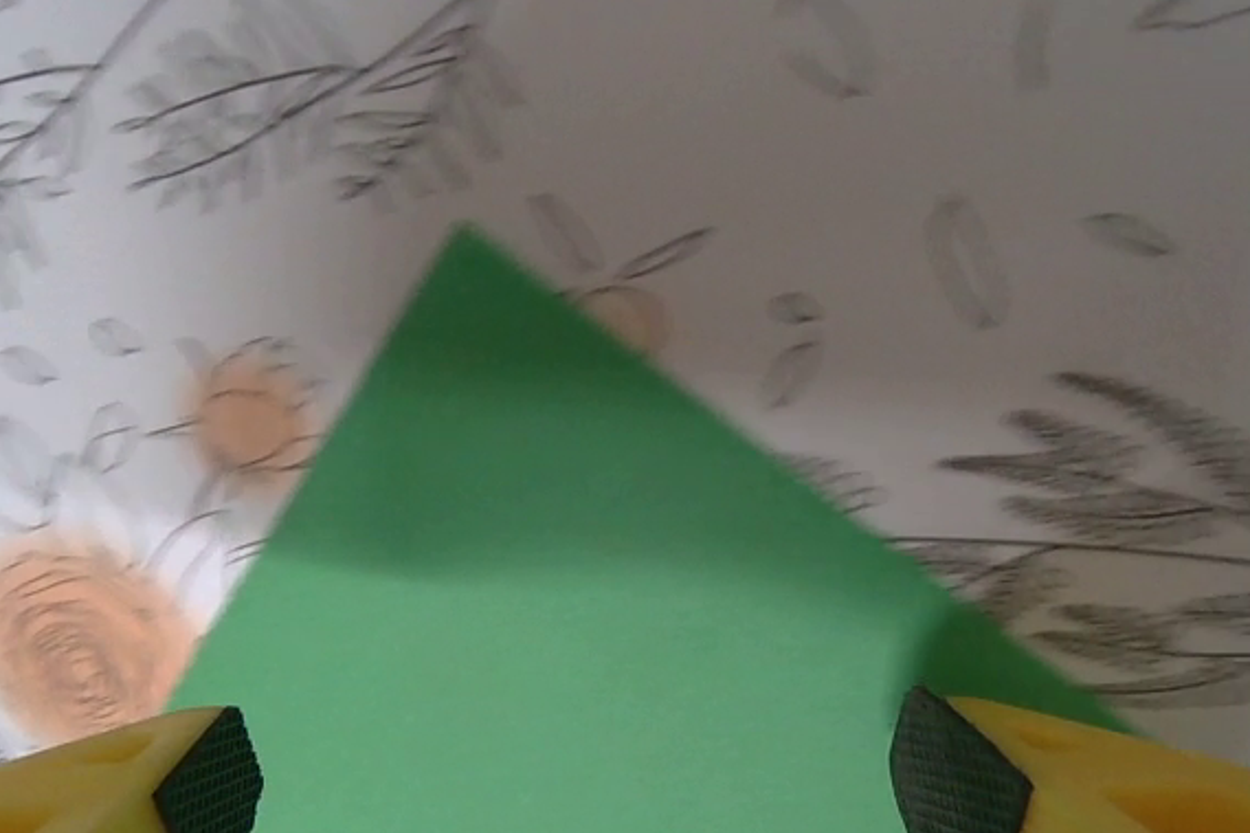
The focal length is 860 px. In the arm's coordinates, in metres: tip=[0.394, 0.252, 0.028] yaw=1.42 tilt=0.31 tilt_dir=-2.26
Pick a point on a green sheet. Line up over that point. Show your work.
Green sheet: pixel (563, 550)
Where the gripper would land: (607, 673)
Offset right in the picture ≈ -0.005 m
Offset up in the picture ≈ 0.017 m
Picture right, in the arm's axes = (cos(yaw), sin(yaw)) = (cos(1.42), sin(1.42)) = (0.150, 0.989)
Picture up, in the arm's axes = (-sin(yaw), cos(yaw)) = (-0.989, 0.150)
Move = offset right * picture right + offset up * picture up = -0.005 * (0.150, 0.989) + 0.017 * (-0.989, 0.150) = (-0.018, -0.002) m
Target = tip + move = (0.394, 0.252) + (-0.018, -0.002) = (0.376, 0.250) m
Distance to move = sqrt((-0.018)^2 + (-0.002)^2) = 0.018 m
Lined up before moving (within 0.02 m)? 0.018 < 0.02, so yes
